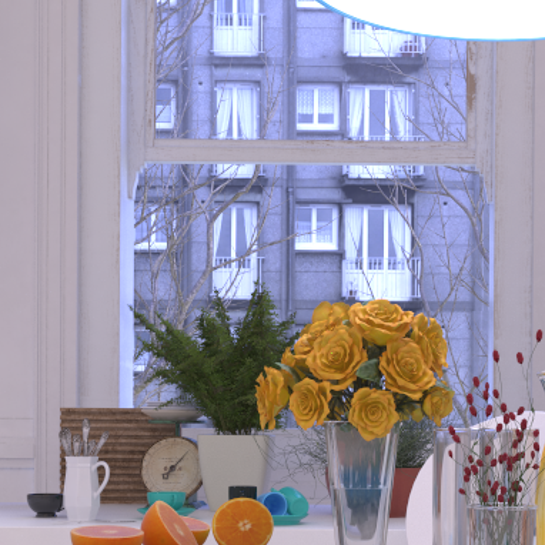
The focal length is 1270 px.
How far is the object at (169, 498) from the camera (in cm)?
263.1
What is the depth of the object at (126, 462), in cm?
311.9
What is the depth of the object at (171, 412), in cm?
302.2
